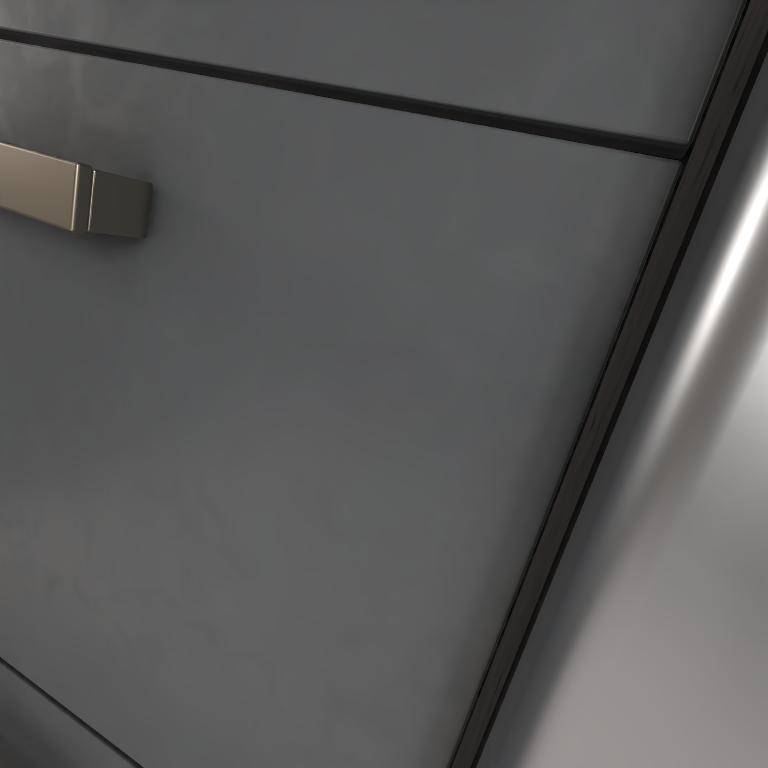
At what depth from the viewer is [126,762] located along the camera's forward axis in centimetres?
29.9

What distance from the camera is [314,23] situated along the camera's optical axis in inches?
7.30

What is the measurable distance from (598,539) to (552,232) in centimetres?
9.5

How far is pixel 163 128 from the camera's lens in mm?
218

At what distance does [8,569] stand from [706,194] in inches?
15.99

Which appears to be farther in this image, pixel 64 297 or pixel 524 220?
pixel 64 297

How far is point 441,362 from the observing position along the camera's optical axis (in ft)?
0.614

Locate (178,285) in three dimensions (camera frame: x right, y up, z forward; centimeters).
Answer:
(-9.1, 4.4, 22.9)

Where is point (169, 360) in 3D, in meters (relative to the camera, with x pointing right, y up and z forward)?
(-0.099, 0.011, 0.238)

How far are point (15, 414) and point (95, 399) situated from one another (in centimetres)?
6.6

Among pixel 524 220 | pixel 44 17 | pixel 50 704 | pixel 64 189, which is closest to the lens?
pixel 524 220

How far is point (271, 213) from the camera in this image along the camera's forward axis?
20.5 centimetres

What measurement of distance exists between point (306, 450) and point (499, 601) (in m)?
0.096

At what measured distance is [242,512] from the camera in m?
0.235

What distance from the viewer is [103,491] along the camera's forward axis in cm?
27.0

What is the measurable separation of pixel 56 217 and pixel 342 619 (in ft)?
0.658

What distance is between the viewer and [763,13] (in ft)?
0.625

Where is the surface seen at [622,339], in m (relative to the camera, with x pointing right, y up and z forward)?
(0.136, 0.025, 0.295)

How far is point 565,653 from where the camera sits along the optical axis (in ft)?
0.460

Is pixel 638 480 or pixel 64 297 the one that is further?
pixel 64 297

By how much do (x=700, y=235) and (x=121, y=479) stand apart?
267 millimetres

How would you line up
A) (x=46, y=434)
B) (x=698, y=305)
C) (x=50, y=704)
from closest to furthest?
(x=698, y=305), (x=46, y=434), (x=50, y=704)

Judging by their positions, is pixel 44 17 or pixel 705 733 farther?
pixel 44 17
